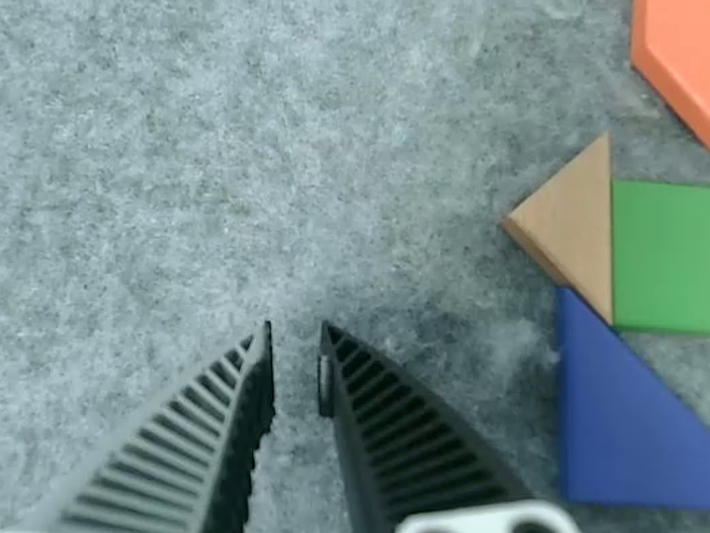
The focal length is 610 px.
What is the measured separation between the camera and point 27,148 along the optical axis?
0.533ft

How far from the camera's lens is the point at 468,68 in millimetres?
167

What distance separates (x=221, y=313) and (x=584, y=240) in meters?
0.090

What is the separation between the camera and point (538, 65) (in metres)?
0.167

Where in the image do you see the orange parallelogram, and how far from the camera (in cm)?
(687, 33), 15.8 cm

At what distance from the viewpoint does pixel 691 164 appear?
0.161 metres

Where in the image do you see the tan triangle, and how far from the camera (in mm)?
(575, 221), 147 mm

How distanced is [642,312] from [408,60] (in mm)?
88

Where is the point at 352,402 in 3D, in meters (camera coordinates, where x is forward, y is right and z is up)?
(0.106, 0.000, -0.023)

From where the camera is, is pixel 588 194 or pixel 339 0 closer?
pixel 588 194

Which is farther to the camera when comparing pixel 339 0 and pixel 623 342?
pixel 339 0

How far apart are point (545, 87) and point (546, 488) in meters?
0.102

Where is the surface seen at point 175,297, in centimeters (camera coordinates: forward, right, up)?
(15.3, -4.5, -0.8)

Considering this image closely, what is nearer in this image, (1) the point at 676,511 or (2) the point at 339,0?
(1) the point at 676,511

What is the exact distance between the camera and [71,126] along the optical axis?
0.164m

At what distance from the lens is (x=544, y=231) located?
0.480 ft

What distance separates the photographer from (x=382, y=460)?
0.299 ft

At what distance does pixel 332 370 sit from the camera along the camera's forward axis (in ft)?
0.387

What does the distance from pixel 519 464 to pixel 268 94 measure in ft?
0.373
